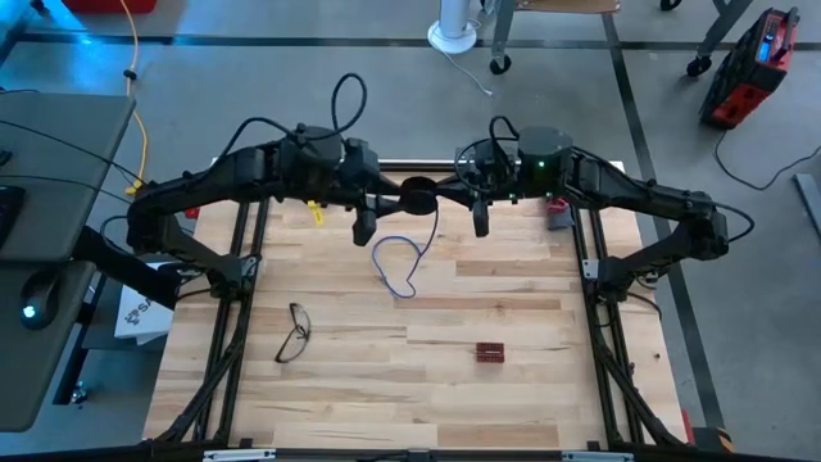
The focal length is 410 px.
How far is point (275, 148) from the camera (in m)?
0.59
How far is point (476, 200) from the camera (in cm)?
64.2
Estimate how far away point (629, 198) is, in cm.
63.2
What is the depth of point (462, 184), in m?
0.68
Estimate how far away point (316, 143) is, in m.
0.56
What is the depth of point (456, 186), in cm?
68.9
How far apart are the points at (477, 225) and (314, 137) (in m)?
0.28
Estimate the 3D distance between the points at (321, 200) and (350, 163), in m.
0.08
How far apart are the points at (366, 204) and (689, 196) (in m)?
0.51
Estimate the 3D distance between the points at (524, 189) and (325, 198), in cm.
31.7
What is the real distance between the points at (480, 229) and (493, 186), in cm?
7.2
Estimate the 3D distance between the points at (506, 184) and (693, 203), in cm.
29.0
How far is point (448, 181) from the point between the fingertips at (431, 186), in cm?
3.2
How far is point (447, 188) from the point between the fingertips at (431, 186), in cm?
3.3
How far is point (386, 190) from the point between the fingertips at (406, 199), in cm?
3.7
